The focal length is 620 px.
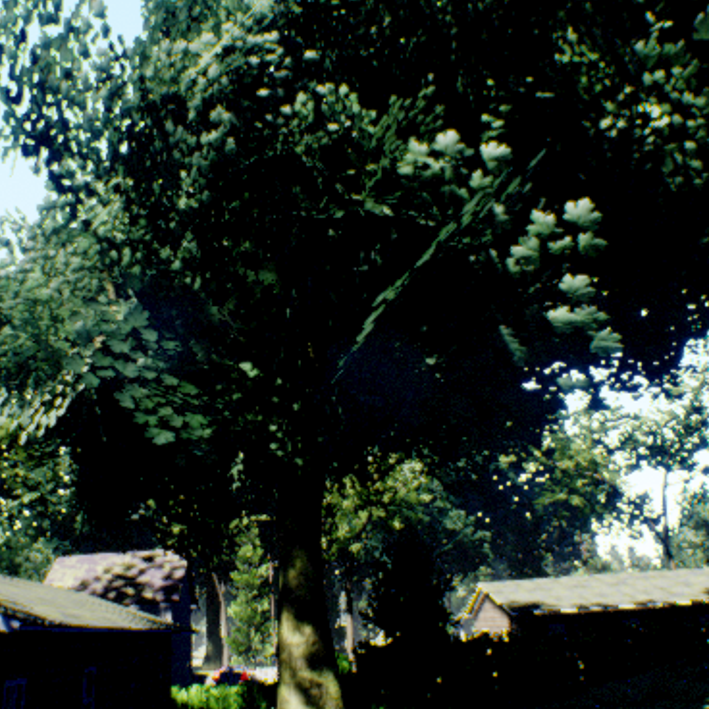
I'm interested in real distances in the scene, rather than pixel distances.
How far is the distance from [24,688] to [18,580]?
1045 cm

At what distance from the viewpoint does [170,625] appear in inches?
937

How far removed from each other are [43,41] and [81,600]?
743 inches

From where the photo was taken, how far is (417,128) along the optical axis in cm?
1435

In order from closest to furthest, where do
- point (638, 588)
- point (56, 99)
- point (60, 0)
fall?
1. point (60, 0)
2. point (56, 99)
3. point (638, 588)

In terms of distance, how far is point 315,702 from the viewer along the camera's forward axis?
17.2 metres

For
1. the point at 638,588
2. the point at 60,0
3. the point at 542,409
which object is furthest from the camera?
the point at 638,588

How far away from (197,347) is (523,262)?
941 cm

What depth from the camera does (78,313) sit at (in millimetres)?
16198

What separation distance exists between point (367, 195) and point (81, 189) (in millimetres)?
7142

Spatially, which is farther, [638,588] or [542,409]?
[638,588]

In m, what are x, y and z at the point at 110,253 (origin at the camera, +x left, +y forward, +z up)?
(5.80, 13.86, 2.39)

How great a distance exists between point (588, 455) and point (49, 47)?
5746cm

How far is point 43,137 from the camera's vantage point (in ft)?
39.5

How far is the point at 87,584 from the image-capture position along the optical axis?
153ft

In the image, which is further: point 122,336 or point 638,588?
point 638,588

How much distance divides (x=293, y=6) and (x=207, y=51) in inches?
287

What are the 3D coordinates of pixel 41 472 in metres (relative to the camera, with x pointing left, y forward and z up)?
(40.80, 74.83, -15.32)

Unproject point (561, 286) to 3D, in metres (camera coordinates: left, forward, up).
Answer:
(-3.42, 11.13, 1.17)

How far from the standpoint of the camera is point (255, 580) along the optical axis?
78.8 meters

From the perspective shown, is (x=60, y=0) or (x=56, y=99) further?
(x=56, y=99)

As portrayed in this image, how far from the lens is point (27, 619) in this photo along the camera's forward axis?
9.65 metres

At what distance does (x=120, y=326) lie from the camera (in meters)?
16.6
